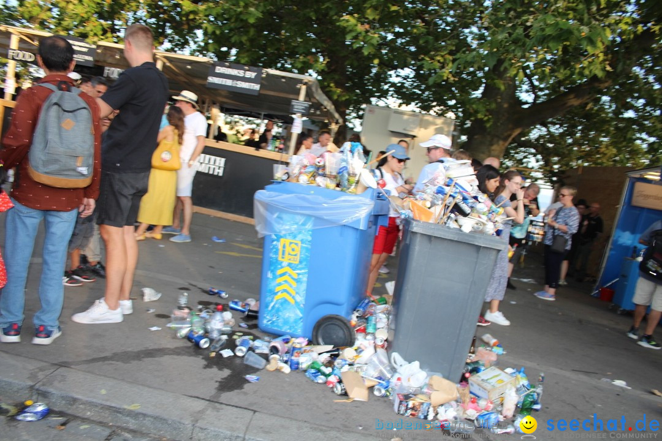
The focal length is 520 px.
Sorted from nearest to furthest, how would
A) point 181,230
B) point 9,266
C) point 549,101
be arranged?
point 9,266
point 181,230
point 549,101

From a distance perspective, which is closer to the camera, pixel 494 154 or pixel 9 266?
pixel 9 266

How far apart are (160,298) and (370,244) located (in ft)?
6.51

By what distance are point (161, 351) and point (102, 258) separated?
2517 mm

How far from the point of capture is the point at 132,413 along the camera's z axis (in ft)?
9.46

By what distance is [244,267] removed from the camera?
664 centimetres

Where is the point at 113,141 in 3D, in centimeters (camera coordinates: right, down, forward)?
(-159, -58, 379)

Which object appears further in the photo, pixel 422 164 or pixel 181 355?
pixel 422 164

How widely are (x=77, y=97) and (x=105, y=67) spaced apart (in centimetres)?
1050

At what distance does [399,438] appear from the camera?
121 inches

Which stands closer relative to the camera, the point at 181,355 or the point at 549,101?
the point at 181,355

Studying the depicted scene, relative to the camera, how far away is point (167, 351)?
12.1ft

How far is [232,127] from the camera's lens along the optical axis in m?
15.3

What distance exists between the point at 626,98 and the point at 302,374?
12.0 metres

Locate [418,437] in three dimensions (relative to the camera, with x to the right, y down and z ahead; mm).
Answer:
(531, 1311, 3143)

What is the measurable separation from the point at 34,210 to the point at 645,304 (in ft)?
21.2

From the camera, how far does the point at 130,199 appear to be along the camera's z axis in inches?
155

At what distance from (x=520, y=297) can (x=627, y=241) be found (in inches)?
106

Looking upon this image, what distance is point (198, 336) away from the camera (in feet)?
12.8

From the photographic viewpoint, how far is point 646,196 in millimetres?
9227

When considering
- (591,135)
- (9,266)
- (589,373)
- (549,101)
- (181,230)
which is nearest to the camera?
(9,266)

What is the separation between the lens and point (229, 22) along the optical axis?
1053cm

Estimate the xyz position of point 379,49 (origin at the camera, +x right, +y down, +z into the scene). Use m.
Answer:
(1.06, -3.73, 11.38)
